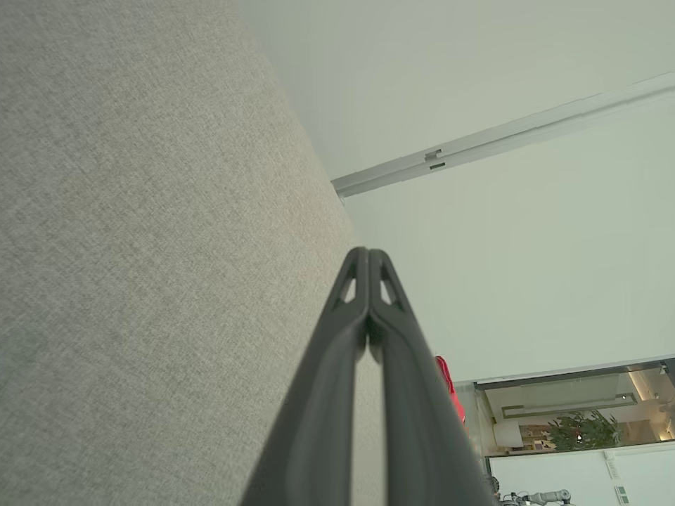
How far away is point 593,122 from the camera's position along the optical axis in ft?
2.02

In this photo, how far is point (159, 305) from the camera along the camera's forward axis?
0.17 meters

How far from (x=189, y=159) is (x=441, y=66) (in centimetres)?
54.5

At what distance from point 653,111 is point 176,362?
0.86 meters

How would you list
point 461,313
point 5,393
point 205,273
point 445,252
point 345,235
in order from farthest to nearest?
point 461,313, point 445,252, point 345,235, point 205,273, point 5,393

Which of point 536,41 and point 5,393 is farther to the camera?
point 536,41

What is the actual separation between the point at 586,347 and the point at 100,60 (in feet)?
4.51

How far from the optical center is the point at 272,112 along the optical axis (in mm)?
315

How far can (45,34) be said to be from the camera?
147 mm

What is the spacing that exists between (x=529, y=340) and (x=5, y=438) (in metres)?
1.24

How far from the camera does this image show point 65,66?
0.500 feet

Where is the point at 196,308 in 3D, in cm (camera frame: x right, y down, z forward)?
(-7.7, 3.0, 19.3)

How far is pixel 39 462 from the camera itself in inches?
4.89

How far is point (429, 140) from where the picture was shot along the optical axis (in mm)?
682

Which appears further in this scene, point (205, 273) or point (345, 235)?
point (345, 235)

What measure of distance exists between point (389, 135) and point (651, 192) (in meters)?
0.59

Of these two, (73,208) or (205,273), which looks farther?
(205,273)

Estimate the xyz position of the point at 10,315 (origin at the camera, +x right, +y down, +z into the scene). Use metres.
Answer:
(-0.116, 0.022, 0.123)

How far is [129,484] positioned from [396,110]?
2.163 feet

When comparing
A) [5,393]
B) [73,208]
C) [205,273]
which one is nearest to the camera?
[5,393]

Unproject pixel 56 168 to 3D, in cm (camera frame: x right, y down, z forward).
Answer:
(-11.7, -3.5, 14.3)

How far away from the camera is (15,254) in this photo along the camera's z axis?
127 millimetres

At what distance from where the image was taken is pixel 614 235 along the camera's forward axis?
0.78m
